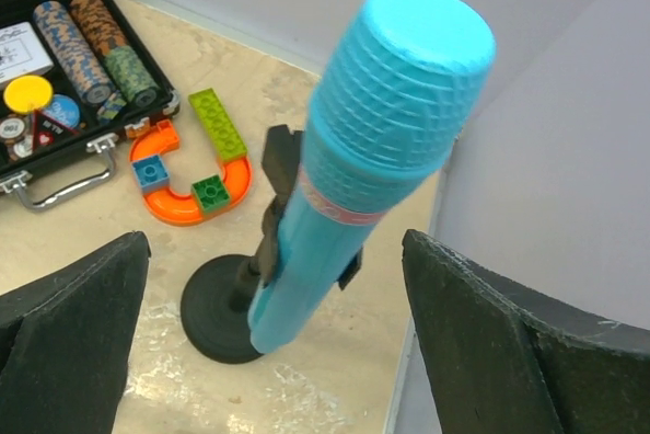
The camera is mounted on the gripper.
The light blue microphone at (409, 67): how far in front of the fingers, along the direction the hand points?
1.5 cm
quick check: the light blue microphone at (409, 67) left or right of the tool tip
right
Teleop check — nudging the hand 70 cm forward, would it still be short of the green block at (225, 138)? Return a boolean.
false
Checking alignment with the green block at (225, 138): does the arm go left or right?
left
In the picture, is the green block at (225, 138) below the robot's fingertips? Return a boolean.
false
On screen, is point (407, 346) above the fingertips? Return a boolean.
false
